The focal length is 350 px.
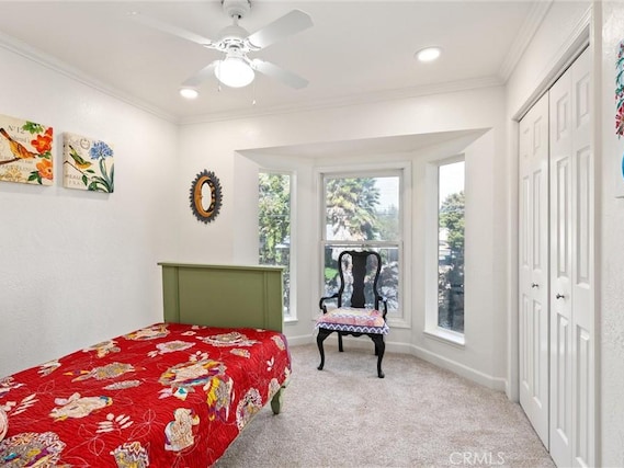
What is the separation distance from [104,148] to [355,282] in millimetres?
2705

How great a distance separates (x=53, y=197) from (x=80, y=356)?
1.24 metres

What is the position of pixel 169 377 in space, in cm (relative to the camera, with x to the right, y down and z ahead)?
(-70, 70, 167)

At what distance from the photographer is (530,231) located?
7.76ft

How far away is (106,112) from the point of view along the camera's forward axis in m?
2.94

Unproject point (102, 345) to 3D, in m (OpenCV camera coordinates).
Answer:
(-1.32, 0.71, 2.15)

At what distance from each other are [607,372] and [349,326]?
2017mm

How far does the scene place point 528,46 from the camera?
2257 mm

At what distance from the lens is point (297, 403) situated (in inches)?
101

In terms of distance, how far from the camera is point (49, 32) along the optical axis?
2147 millimetres

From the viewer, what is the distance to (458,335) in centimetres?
331

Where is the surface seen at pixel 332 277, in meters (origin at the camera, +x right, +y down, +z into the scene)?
(0.23, 0.51, 4.06)

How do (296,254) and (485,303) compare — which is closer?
(485,303)

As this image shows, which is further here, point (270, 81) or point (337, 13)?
point (270, 81)

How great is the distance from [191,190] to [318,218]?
145 centimetres

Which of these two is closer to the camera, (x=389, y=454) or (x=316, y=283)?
(x=389, y=454)

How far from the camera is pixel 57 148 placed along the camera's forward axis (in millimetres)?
2522

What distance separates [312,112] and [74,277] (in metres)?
2.52

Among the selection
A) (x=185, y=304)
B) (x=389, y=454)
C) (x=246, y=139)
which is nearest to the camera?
(x=389, y=454)

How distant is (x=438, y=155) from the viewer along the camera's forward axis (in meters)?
3.40

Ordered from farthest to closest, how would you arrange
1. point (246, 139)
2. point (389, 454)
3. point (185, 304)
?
point (246, 139)
point (185, 304)
point (389, 454)

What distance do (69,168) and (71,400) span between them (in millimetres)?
1855

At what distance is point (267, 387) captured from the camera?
82.2 inches
